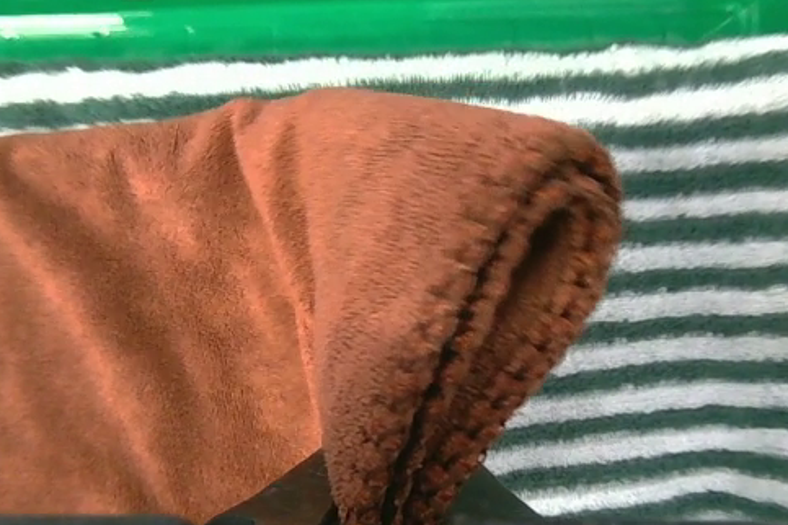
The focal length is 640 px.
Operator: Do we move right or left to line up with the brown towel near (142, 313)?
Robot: Left
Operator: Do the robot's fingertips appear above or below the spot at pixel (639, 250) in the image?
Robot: Below
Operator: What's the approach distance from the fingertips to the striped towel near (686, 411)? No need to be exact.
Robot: 4 cm
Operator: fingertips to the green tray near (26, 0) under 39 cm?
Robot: Yes
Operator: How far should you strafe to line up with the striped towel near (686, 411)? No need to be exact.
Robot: Right: 9 cm
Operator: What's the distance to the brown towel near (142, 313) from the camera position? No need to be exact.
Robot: 18 cm
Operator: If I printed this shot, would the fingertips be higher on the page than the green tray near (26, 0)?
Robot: No
